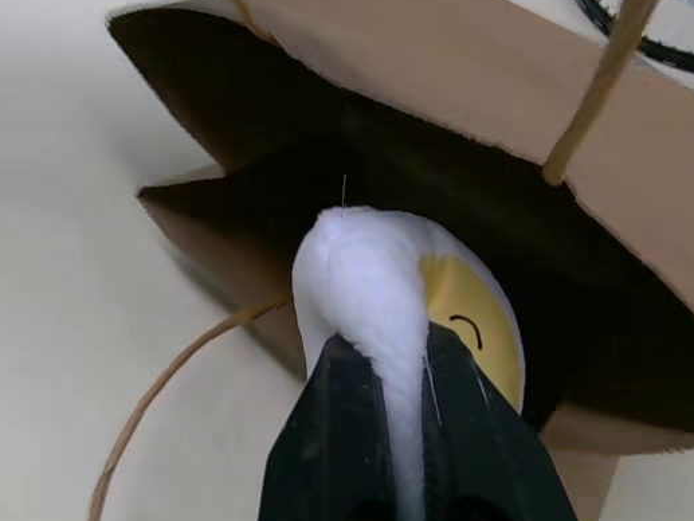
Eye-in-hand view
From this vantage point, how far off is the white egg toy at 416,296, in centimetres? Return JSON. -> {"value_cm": 8.3}
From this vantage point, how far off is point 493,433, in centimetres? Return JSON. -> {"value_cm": 6.2}
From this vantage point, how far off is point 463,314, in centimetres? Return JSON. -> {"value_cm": 10.9}
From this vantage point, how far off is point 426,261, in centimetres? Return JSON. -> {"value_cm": 10.4}
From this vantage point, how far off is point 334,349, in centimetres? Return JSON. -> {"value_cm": 7.4}
